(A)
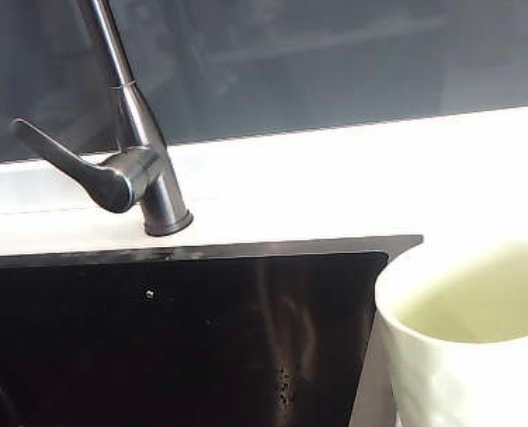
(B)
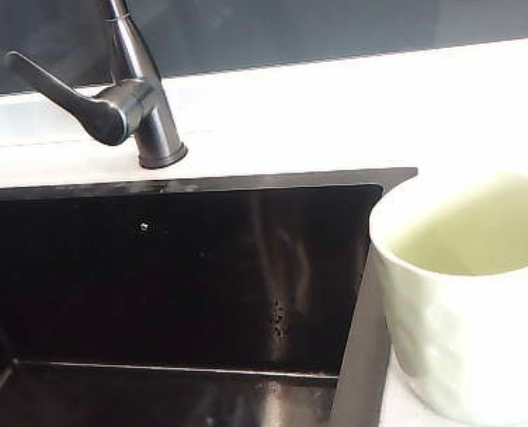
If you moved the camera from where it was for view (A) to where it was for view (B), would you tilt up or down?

Down

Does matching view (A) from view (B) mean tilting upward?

Yes

